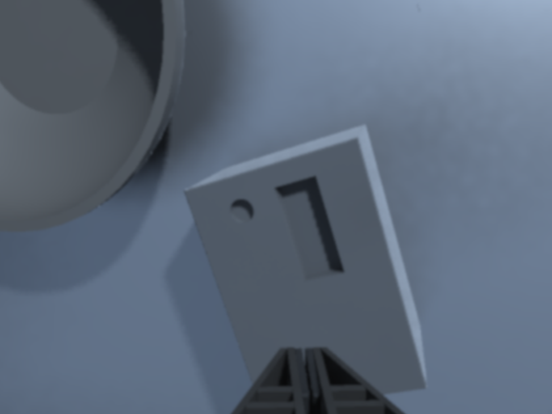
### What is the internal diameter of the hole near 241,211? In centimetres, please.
0.9

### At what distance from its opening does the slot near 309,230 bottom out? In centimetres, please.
0.7

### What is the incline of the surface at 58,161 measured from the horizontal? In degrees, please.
33

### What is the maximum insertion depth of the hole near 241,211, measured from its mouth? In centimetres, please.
0.4

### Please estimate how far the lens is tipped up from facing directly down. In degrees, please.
17

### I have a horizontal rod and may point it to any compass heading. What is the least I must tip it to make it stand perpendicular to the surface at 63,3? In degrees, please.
90

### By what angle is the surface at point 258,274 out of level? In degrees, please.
0

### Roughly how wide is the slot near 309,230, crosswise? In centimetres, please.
1.5

